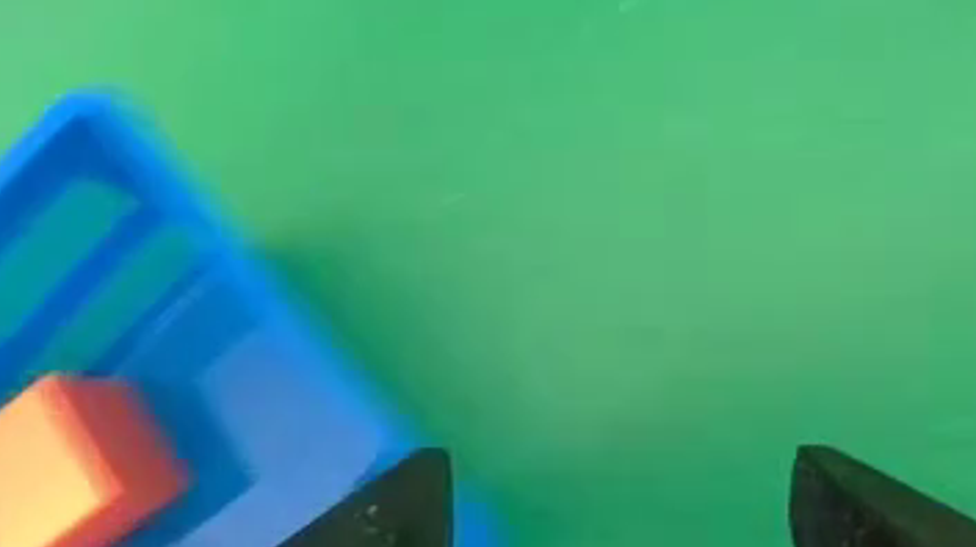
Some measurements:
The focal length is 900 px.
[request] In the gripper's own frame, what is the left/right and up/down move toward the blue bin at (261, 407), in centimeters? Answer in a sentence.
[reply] It's 7.3cm to the left and 2.7cm down.
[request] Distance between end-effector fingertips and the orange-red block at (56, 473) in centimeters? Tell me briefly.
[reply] Around 12.5cm, I'd say.
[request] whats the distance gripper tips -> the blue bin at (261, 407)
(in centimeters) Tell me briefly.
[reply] 11.7cm in a straight line.
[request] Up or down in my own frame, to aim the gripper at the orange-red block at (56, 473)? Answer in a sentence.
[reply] Move down.
